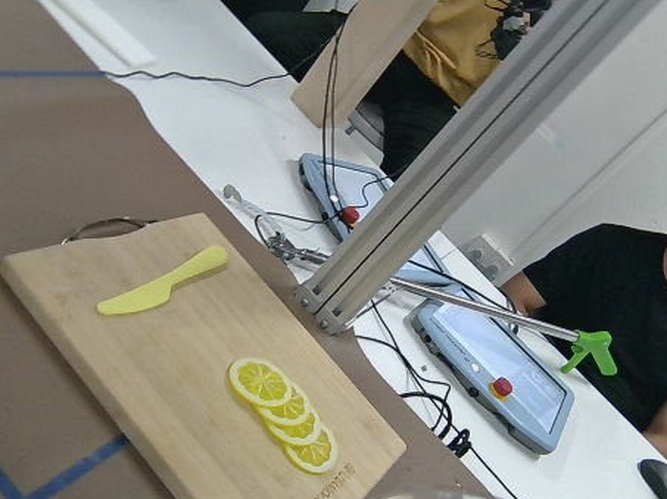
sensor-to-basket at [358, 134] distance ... not in this picture
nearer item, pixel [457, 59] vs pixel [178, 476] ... pixel [178, 476]
